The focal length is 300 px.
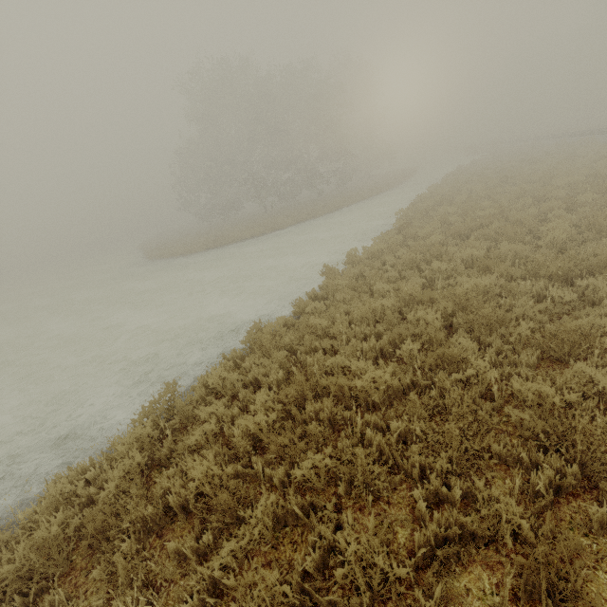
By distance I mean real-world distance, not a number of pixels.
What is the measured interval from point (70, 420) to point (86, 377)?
245 centimetres

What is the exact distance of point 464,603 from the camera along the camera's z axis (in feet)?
8.09

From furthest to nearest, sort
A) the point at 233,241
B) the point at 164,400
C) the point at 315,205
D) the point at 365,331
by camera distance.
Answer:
the point at 315,205 → the point at 233,241 → the point at 365,331 → the point at 164,400

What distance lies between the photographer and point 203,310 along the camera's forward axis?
1207cm

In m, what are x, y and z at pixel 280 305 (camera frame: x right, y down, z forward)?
(-0.76, 0.08, 9.92)

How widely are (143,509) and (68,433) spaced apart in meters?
4.36

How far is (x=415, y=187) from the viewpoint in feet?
97.7

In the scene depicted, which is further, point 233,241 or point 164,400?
point 233,241

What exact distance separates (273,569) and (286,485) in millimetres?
1098

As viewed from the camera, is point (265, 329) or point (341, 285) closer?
point (265, 329)

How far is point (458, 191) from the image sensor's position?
18609 mm

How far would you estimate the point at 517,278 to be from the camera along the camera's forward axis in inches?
274

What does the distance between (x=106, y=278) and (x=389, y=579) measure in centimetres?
2911

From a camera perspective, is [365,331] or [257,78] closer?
[365,331]

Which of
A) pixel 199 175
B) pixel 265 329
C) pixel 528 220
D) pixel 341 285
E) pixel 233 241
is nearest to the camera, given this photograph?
pixel 265 329

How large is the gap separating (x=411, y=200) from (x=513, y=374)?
21.1 m

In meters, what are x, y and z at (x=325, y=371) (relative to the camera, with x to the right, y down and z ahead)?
(0.41, 1.25, 5.61)

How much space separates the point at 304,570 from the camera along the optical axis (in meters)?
2.96
